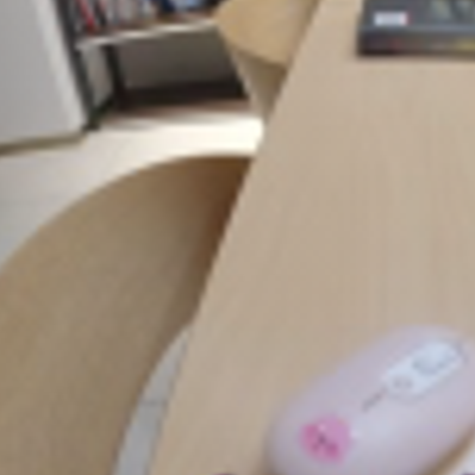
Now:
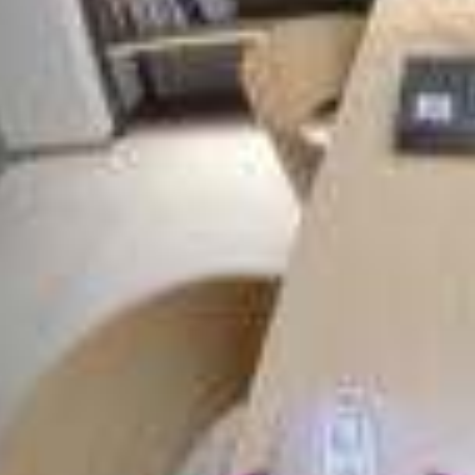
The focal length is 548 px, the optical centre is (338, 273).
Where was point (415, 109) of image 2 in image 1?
[374, 20]
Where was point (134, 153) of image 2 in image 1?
[105, 144]
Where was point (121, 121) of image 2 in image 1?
[92, 115]
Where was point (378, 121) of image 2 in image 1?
[340, 37]
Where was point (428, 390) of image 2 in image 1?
[396, 203]
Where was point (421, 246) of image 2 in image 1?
[384, 113]
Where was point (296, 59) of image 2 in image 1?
[262, 19]
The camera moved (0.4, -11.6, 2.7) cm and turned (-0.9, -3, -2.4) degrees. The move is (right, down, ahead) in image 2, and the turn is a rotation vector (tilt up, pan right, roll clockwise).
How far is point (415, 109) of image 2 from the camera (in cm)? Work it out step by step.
Match in image 1: (374, 20)
Lens distortion: too large to triangulate
Depth ≈ 49.6 cm
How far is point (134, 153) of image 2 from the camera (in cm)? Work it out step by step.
Match in image 1: (105, 144)
Lens distortion: too large to triangulate
Depth ≈ 216.6 cm
